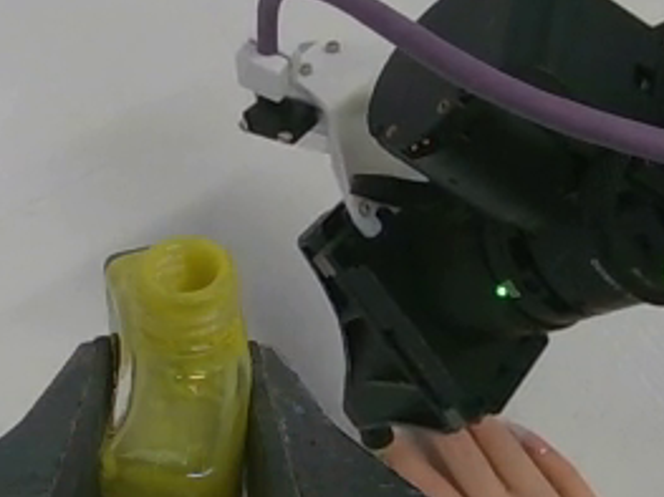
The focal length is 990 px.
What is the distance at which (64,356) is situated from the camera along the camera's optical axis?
19.58 inches

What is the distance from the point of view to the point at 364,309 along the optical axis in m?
0.39

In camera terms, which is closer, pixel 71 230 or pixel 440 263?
pixel 440 263

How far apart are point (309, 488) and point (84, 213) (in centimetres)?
46.2

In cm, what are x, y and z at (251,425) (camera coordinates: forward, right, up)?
(12.6, -1.0, -2.2)

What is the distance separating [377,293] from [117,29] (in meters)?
0.30

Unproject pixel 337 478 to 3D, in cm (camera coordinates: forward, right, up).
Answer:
(9.5, 0.0, -2.2)

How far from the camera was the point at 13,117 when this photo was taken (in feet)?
1.80

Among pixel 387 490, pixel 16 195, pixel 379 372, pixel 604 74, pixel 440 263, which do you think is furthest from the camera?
pixel 16 195

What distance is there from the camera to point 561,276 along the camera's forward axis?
1.087 ft

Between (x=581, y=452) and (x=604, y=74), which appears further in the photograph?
(x=581, y=452)

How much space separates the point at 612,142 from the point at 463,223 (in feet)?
0.35

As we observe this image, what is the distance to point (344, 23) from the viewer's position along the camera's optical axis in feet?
2.01

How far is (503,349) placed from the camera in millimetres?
392

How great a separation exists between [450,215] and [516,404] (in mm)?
201

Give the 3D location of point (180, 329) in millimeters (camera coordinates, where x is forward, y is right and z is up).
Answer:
(124, -19, -10)

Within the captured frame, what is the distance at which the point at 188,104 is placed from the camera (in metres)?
0.57

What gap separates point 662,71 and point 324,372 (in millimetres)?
275

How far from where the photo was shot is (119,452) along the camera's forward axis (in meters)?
0.11

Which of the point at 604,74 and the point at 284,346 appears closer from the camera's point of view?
the point at 604,74

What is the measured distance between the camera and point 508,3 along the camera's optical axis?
10.68 inches

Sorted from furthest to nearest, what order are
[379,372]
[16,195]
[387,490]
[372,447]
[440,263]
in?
[16,195], [372,447], [379,372], [440,263], [387,490]

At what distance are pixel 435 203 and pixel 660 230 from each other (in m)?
0.10
